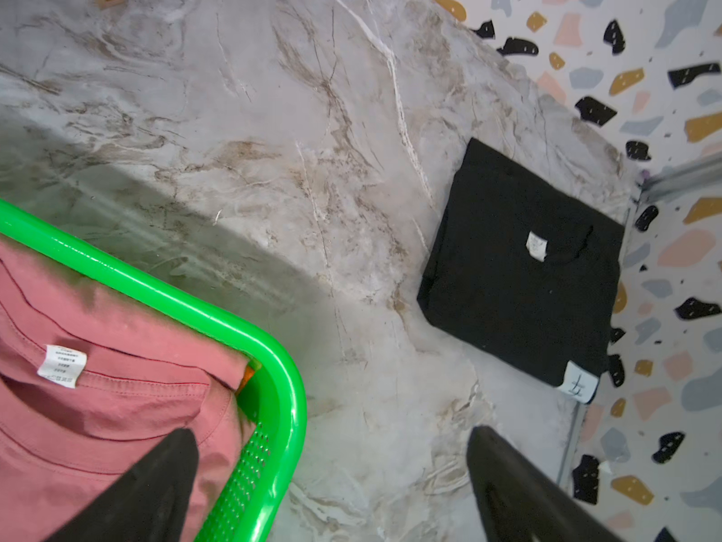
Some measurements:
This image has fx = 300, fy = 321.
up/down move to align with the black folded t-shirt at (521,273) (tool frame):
down: 84mm
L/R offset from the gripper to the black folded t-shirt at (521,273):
right: 230mm
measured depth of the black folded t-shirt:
377mm
